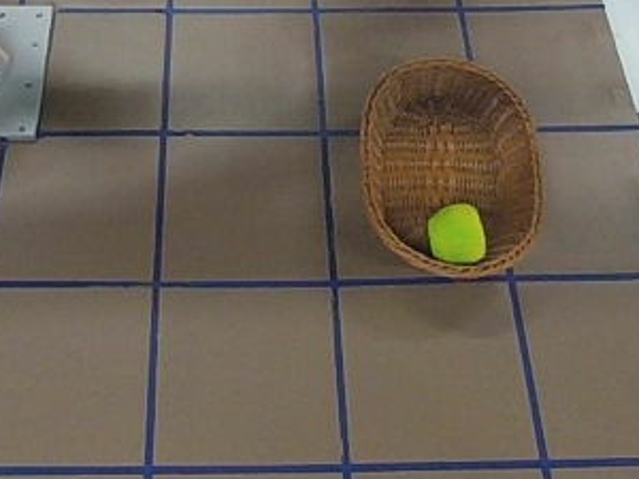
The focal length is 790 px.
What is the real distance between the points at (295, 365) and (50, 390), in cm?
31.3
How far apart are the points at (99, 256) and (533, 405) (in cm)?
59.6
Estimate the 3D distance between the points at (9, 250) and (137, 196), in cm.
19.1
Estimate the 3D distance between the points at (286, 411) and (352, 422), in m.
0.08
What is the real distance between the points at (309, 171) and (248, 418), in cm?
36.4
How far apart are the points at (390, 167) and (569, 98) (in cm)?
31.5
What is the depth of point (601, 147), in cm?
116.1
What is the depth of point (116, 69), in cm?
124.3
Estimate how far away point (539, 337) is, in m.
1.02
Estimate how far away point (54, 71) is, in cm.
124.0
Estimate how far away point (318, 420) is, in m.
0.97
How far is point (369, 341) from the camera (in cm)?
102.3
